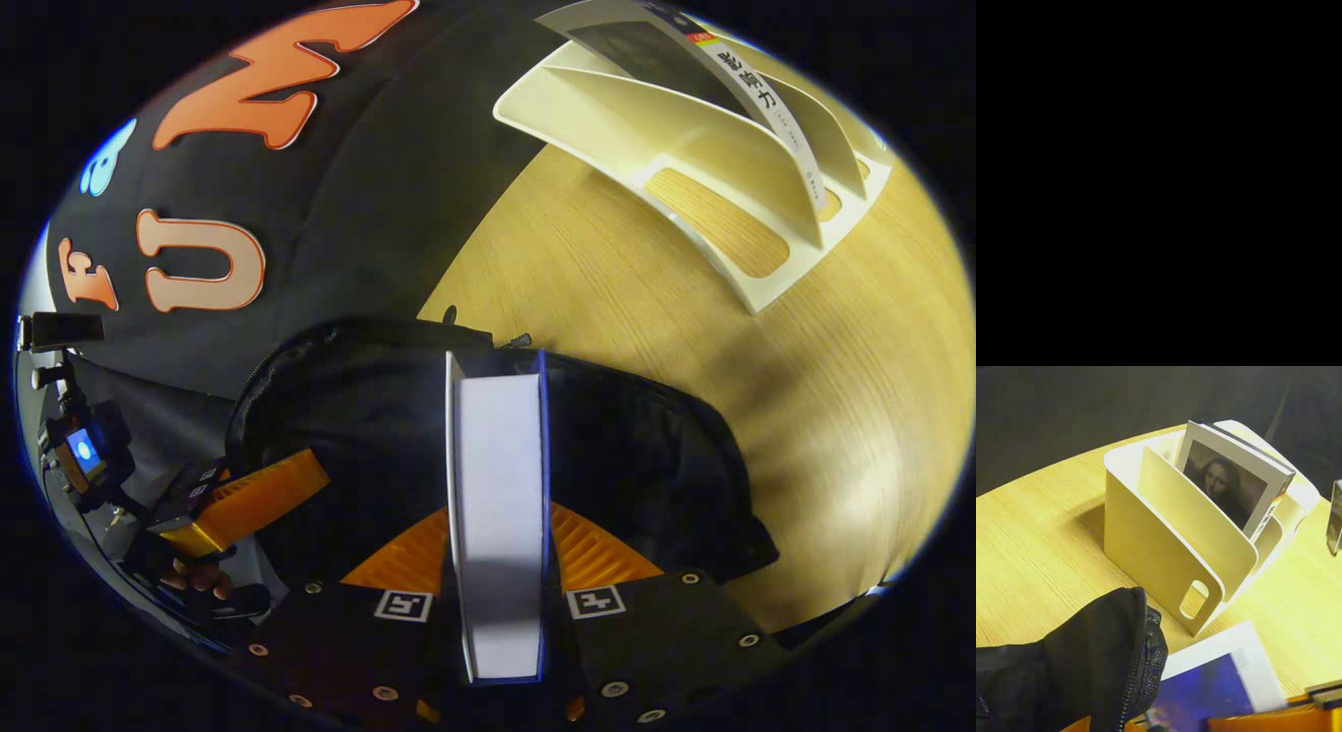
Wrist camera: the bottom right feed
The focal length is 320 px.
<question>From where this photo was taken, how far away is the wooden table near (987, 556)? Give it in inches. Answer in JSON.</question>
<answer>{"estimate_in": 18.1}</answer>
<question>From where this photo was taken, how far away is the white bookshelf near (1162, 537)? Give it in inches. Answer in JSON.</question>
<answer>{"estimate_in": 14.7}</answer>
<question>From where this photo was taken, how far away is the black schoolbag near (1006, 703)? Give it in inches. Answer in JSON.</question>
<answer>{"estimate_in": 10.1}</answer>
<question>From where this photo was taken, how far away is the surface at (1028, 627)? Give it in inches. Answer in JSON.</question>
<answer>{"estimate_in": 15.4}</answer>
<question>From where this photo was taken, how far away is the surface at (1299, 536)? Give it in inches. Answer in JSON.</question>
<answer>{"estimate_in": 26.1}</answer>
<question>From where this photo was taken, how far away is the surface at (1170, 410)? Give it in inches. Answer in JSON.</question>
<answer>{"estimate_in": 30.0}</answer>
